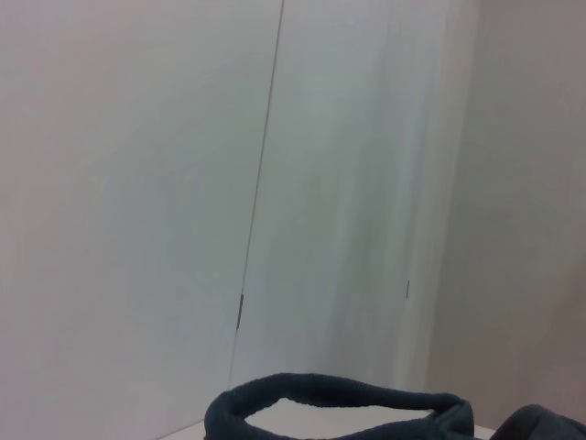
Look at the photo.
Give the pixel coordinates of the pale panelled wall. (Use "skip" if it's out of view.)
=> (138, 183)
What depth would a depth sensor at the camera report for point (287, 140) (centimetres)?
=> 72.3 centimetres
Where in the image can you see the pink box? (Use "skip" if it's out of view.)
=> skip
